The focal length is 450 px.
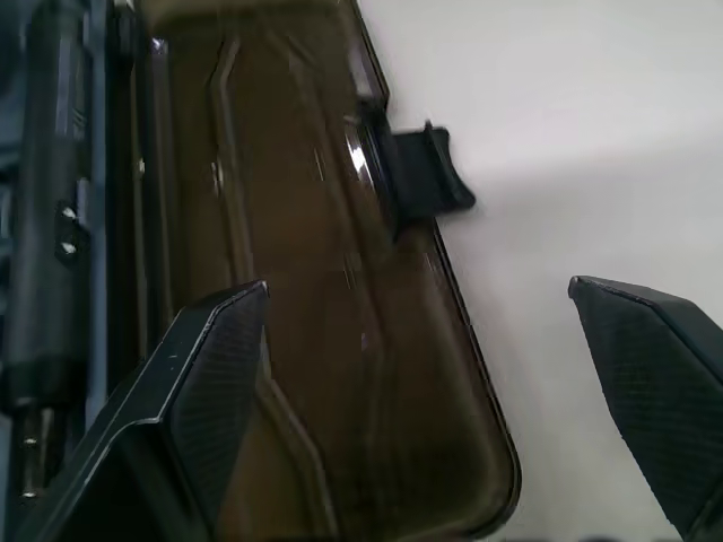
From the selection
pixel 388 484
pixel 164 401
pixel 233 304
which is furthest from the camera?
pixel 388 484

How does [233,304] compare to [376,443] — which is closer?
[233,304]

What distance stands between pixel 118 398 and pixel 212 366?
14 mm

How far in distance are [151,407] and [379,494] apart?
0.250 ft

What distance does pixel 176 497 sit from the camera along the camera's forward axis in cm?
6.2

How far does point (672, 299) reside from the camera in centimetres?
7.6

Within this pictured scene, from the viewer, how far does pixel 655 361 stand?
0.238 ft

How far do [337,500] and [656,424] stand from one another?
77mm

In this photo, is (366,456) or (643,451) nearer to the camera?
(643,451)

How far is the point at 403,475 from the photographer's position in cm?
11.5

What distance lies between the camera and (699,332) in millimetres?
67

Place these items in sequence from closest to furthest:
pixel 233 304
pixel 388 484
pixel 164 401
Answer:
pixel 164 401
pixel 233 304
pixel 388 484

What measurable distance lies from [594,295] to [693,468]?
38mm

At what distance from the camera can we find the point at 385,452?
4.65 inches

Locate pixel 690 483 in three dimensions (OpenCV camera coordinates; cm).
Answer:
(4.9, 3.2, 6.5)

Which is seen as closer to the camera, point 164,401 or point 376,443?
point 164,401

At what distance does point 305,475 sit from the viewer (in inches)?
4.61

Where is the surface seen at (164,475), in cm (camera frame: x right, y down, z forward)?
(-2.6, 2.8, 6.0)

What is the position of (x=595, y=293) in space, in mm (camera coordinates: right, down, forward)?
(51, 5, 94)

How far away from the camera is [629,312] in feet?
0.263

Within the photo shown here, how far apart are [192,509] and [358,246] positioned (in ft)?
0.300

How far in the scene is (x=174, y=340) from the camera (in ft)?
0.234
